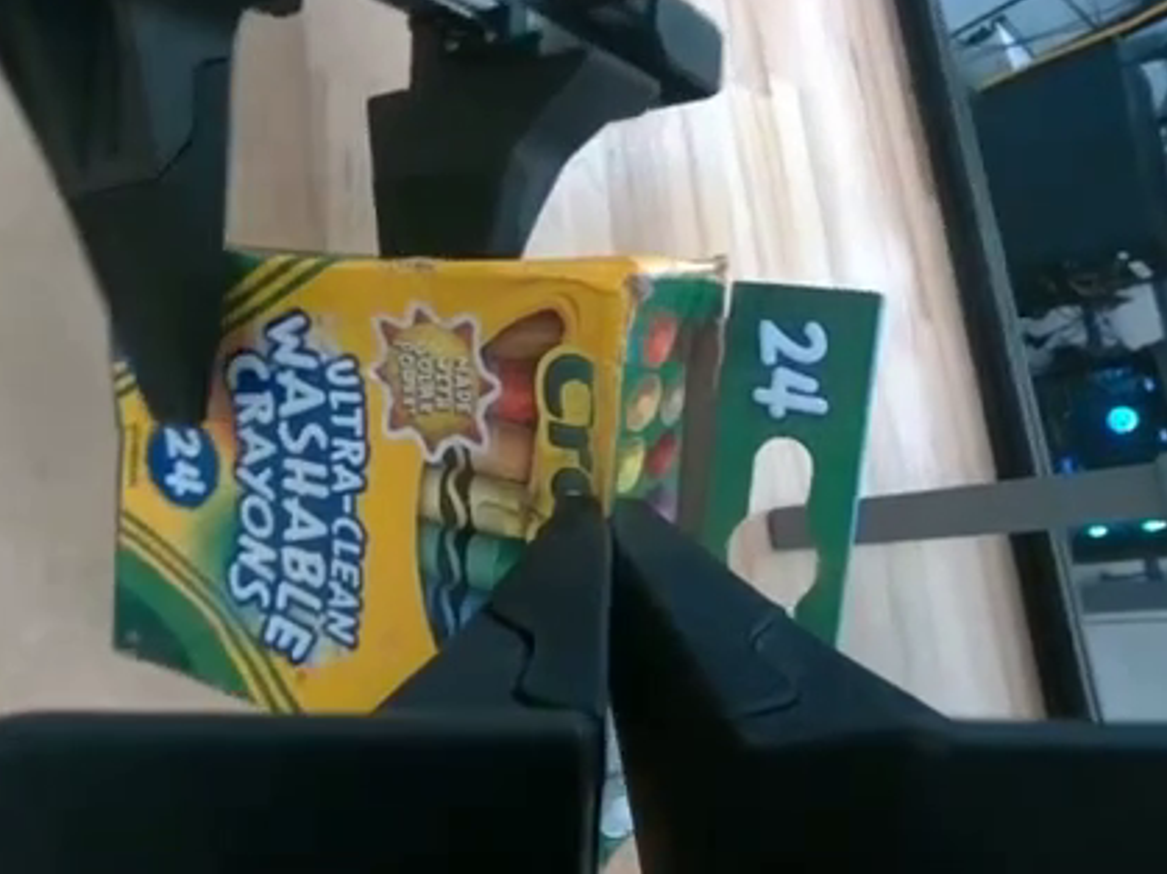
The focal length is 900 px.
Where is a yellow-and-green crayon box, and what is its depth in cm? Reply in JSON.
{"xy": [447, 391], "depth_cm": 11.7}
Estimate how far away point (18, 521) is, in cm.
16.9
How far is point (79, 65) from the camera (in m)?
0.128
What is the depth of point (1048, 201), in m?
2.204
